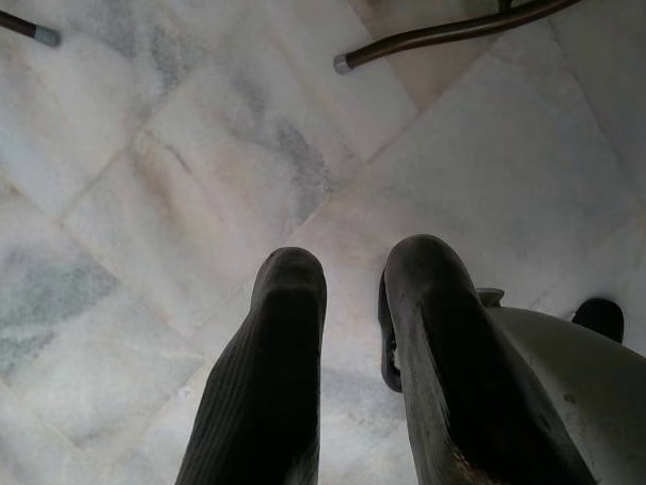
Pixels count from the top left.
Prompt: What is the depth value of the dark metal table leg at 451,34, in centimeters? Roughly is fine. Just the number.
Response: 57

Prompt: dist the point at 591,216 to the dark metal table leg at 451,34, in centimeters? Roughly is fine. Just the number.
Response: 33

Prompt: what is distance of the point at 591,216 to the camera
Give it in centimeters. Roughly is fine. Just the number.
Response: 64

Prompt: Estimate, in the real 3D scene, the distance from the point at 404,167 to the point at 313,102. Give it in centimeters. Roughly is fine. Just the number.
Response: 16

